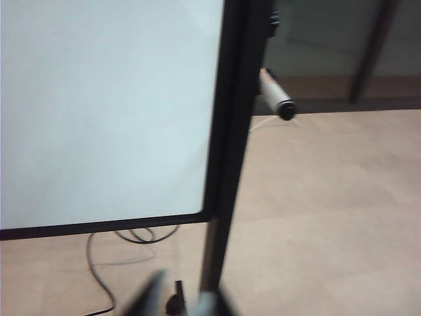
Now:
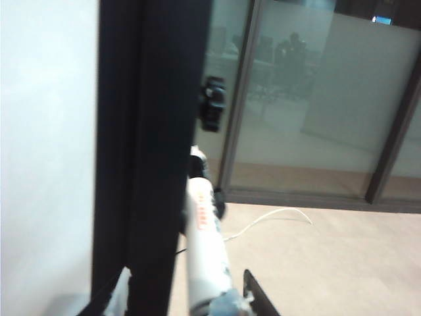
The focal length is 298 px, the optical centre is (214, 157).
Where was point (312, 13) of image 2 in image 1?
out of view
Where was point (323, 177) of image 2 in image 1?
[311, 83]
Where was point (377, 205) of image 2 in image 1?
[360, 105]
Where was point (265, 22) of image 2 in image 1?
out of view
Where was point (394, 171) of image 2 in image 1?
[376, 71]
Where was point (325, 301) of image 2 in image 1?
[313, 186]
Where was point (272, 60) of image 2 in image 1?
out of view
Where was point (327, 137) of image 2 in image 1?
[315, 43]
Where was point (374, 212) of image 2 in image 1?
[357, 111]
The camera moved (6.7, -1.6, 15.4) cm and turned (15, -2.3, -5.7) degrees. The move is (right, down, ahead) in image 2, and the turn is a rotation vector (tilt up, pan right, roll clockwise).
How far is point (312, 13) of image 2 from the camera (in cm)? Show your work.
Match in image 1: out of view, so can't triangulate
Estimated depth ≈ 149.8 cm
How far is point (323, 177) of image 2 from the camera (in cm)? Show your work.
Match in image 1: (311, 83)
Lens distortion: small
Corrected for the turn = (311, 83) rotated by (-15, 2.3, 5.7) degrees = (325, 172)
Disparity in y = 172 - 177 = -5 px, too small to triangulate
Estimated depth ≈ 192.1 cm
